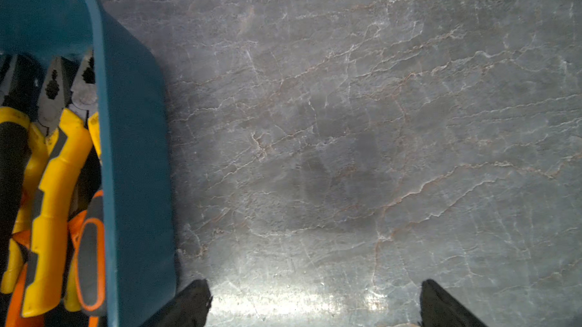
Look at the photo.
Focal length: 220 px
Depth-wise, along the approach, the dark teal storage box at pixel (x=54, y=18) lies in front of the fingers by 123 millimetres.
The sideways correction needed to align the end effector with the dark teal storage box is 189 millimetres to the left.
